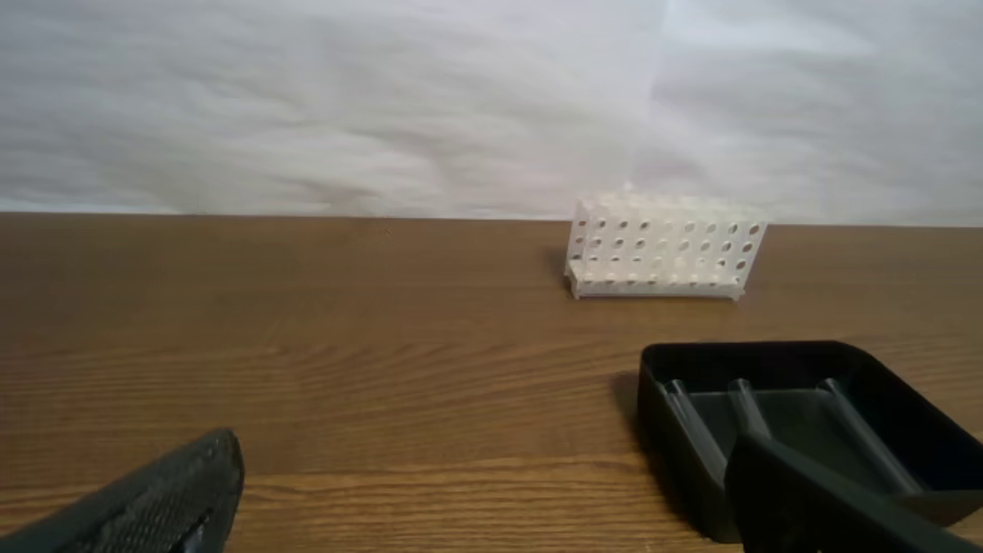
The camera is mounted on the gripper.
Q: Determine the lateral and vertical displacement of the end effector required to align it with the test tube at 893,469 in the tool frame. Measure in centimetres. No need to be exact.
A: right 27cm / down 18cm
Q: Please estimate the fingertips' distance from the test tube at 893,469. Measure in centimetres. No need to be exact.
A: approx. 36cm
